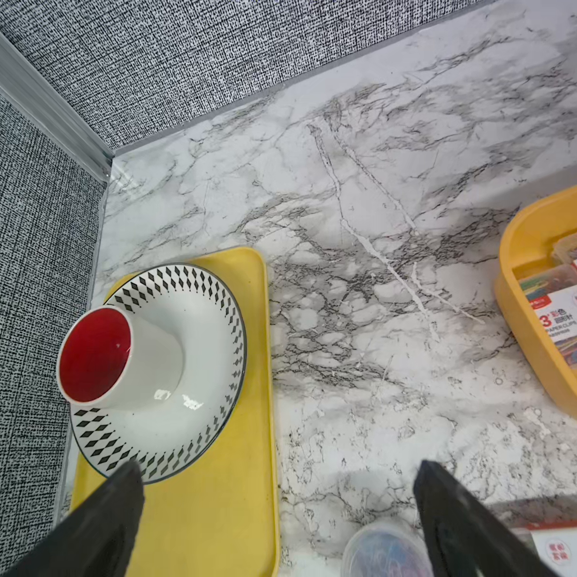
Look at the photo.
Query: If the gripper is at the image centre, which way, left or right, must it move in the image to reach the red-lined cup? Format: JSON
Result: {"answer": "left"}
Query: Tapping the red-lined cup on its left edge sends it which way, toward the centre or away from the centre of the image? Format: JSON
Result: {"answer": "toward the centre"}
